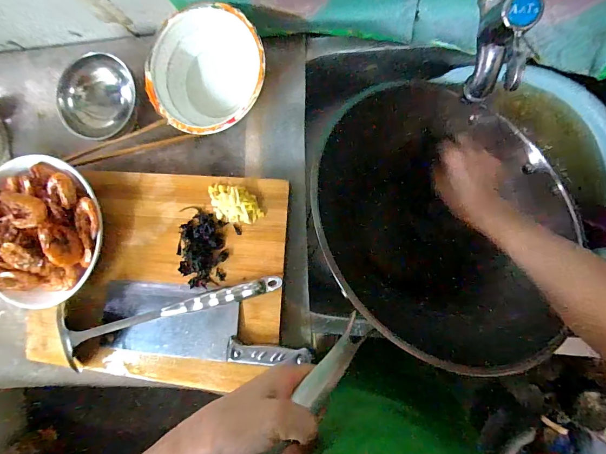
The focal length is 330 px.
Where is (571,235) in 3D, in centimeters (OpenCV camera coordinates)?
(33.9, 1.1, 42.3)

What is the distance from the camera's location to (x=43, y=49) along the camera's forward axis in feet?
1.72

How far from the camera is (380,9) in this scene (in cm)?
40.7

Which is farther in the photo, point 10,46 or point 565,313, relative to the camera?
point 10,46

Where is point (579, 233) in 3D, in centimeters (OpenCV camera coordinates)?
(35.1, 0.9, 42.4)

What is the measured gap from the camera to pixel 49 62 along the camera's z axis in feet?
1.71

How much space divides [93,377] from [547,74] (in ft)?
2.40

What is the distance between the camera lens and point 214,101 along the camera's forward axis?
18.20 inches

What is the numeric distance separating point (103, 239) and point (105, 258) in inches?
0.99

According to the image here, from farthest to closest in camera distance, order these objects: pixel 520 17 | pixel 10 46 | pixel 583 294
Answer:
1. pixel 10 46
2. pixel 583 294
3. pixel 520 17

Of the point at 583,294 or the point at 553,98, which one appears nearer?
the point at 583,294

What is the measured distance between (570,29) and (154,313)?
61.8cm

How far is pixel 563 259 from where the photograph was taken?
312mm

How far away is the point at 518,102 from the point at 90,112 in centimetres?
58.0

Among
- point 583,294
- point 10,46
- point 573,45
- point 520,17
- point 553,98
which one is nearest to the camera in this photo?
point 520,17

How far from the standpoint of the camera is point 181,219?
0.45 metres

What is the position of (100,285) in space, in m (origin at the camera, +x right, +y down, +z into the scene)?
(-0.271, 0.078, 0.447)

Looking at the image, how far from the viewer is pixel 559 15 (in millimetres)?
392

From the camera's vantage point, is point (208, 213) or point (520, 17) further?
point (208, 213)

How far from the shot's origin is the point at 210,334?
426mm

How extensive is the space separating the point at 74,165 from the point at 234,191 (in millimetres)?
225

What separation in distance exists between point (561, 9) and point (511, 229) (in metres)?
0.27

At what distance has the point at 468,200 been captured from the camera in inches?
15.97
